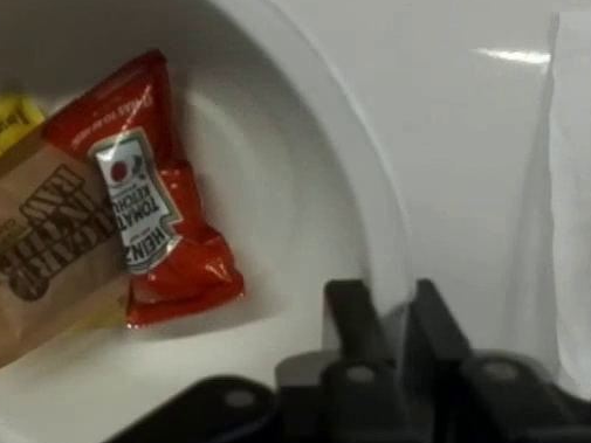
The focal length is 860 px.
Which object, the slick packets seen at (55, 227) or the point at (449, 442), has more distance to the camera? the slick packets seen at (55, 227)
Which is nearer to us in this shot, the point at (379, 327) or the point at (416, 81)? the point at (379, 327)
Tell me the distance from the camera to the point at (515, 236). 39.3 centimeters
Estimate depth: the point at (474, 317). 40.1 centimeters
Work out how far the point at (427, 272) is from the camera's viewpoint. 38.9 centimeters
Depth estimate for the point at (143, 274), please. 23.4 centimeters
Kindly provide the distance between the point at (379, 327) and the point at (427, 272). 24.5 centimeters
